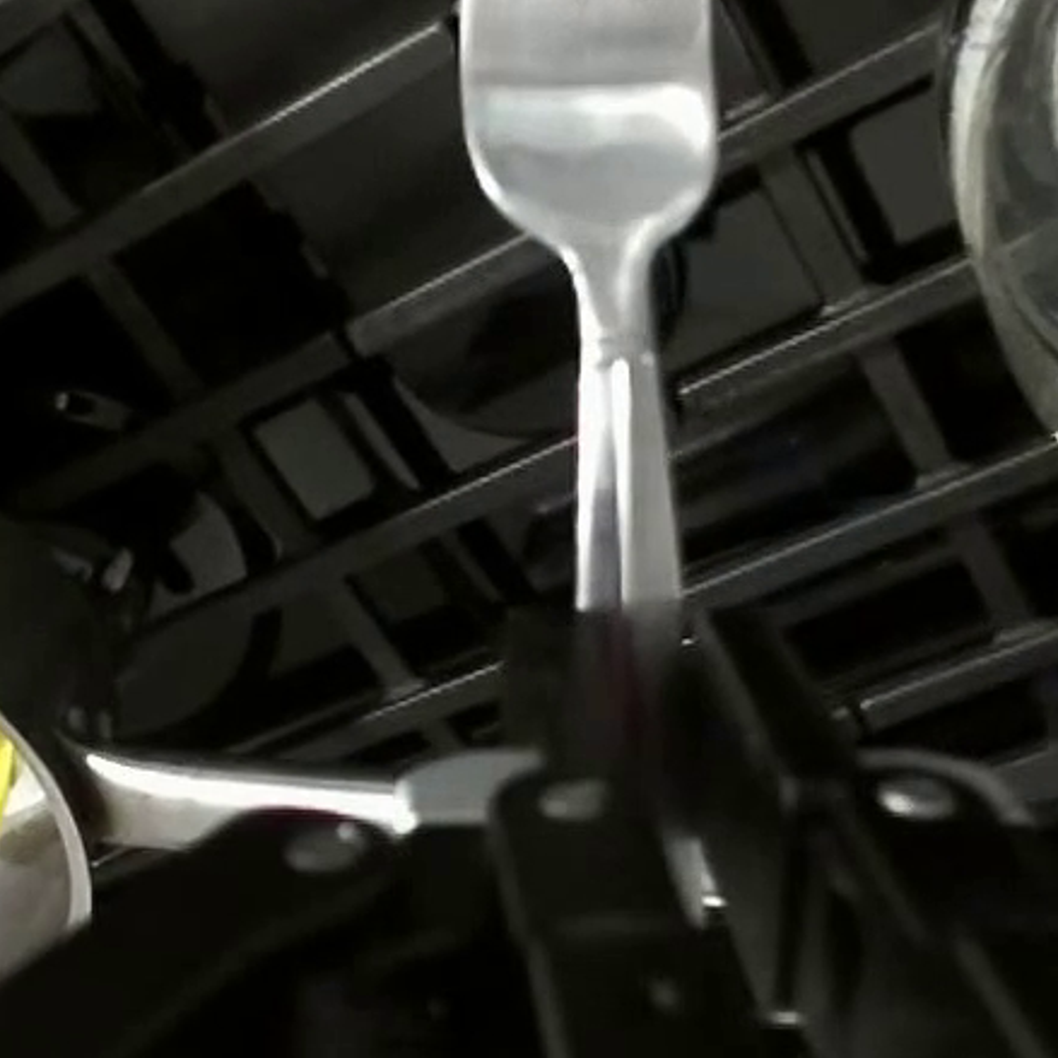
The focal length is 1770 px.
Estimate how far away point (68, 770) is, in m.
0.41
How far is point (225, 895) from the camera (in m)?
0.12
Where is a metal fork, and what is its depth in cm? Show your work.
Location: (589, 30)
Endpoints: (466, 132), (715, 136)
Apparent size = sqrt((715 - 466)^2 + (136 - 132)^2) = 249 px
Actual size: about 2.5 cm
Depth = focal length * actual size / apparent size = 1770 * 2.5 / 249 = 17.8 cm
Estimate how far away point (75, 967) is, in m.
0.11
